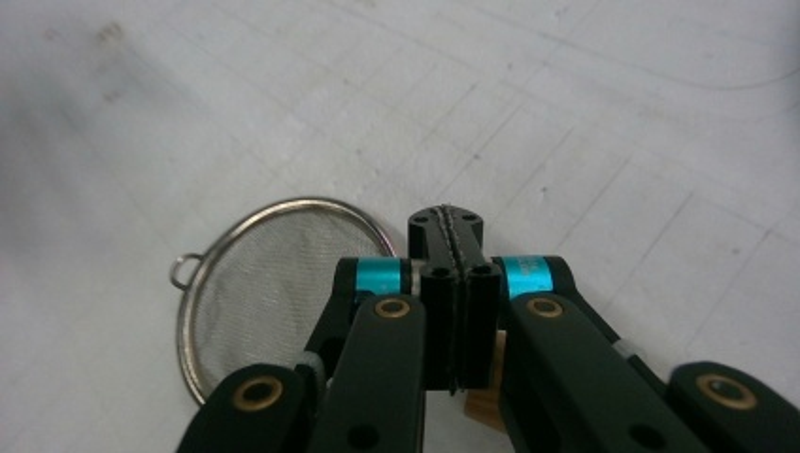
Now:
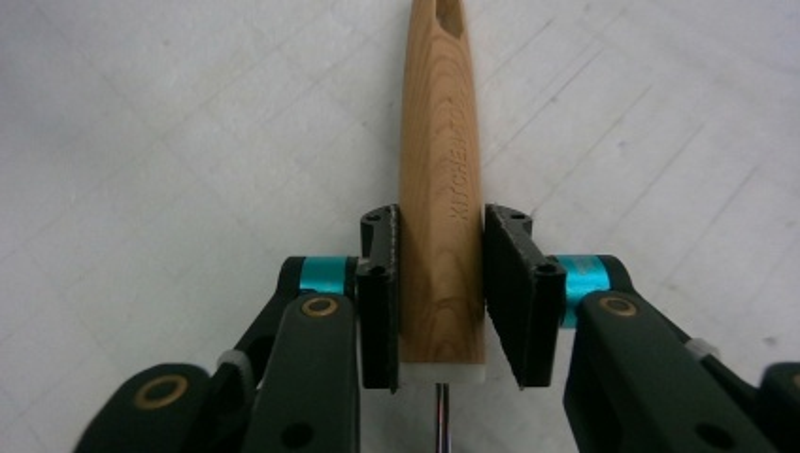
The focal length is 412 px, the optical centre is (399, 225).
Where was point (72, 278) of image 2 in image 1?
[90, 354]
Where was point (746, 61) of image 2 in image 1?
[674, 88]
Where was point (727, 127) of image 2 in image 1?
[656, 157]
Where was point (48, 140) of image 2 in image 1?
[86, 246]
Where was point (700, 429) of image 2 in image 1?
on the gripper
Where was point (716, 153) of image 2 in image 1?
[645, 186]
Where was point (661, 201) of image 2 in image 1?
[585, 241]
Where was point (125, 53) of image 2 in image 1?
[141, 172]
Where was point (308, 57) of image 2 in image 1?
[270, 153]
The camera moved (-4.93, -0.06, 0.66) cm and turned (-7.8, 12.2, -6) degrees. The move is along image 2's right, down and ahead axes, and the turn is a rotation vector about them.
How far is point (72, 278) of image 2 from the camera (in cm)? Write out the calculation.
Match in image 1: (90, 354)
Lens distortion: small
Without the rotation = (90, 354) rotated by (7.8, -12.2, 6) degrees = (-74, 272)
Disparity in x = -74 - 72 = -146 px
Pixels from centre = -74 - 399 = -473 px
Depth = (focal length * move right - pixels from centre * move ahead) / disparity = (412 * (-4.93) - (-473) * 0.66) / (-146) = (-2031.16 - (-312.18)) / (-146) = -1718.98 / (-146) = 11.8 cm
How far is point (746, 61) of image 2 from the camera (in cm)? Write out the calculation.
Match in image 1: (674, 88)
Lens distortion: small
Without the rotation = (674, 88) rotated by (7.8, -12.2, 6) degrees = (585, 66)
Disparity in x = 585 - 746 = -161 px
Pixels from centre = 585 - 399 = 186 px
Depth = (focal length * move right - pixels from centre * move ahead) / disparity = (412 * (-4.93) - 186 * 0.66) / (-161) = (-2031.16 - 122.76) / (-161) = -2153.92 / (-161) = 13.4 cm
